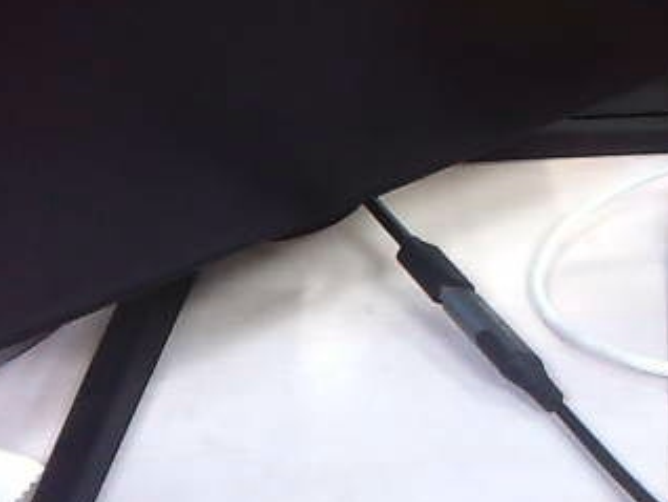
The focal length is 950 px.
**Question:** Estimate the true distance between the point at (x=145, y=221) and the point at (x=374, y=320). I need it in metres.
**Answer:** 0.098 metres

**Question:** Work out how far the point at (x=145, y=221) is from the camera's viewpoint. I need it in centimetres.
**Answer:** 30.4 centimetres

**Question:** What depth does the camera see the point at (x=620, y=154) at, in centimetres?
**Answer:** 45.1 centimetres

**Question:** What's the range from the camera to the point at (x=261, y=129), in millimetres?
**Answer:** 308 millimetres

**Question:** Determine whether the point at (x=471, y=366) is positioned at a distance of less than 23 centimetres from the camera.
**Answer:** no

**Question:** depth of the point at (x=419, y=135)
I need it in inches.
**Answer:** 13.6 inches

